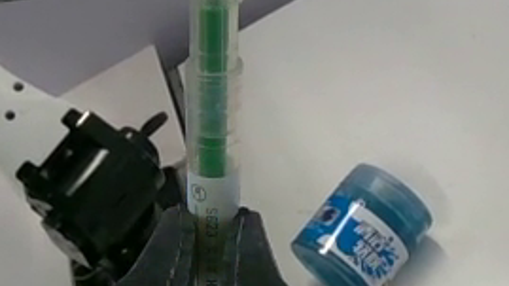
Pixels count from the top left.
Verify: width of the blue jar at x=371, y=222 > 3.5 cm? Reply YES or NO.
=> YES.
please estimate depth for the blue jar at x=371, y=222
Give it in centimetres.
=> 45.8 cm.
